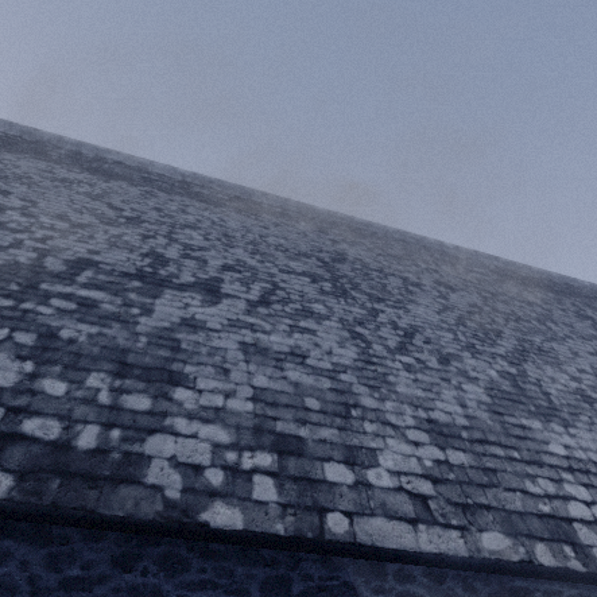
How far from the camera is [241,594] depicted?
3987mm

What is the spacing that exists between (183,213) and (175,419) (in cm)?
581

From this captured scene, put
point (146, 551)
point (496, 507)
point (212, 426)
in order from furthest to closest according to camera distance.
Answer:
point (496, 507) > point (212, 426) > point (146, 551)

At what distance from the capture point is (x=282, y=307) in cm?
726

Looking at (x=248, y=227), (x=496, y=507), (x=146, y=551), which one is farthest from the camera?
(x=248, y=227)

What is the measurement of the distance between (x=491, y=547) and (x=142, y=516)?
3685 mm

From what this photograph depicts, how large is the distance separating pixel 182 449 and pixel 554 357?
7784 millimetres

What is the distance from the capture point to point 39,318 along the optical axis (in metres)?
5.27

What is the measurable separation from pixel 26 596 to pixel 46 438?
1.33 metres

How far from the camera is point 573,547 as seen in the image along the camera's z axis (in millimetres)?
5028

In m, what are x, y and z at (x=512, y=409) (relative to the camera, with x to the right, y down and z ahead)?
(3.39, 1.78, 6.95)

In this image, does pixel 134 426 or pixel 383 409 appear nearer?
pixel 134 426

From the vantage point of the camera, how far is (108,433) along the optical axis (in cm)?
427

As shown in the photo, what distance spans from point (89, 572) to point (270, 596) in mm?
1705

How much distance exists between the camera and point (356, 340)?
7.11 meters

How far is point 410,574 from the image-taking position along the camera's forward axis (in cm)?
447

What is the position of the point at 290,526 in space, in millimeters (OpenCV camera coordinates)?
(-85, 2216, 4077)

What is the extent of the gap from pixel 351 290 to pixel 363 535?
5062mm

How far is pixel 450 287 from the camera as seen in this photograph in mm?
10338

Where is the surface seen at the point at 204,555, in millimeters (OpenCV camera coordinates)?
(-903, 2456, 3948)

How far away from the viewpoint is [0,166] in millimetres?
8664

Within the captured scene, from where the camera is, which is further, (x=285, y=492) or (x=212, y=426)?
(x=212, y=426)
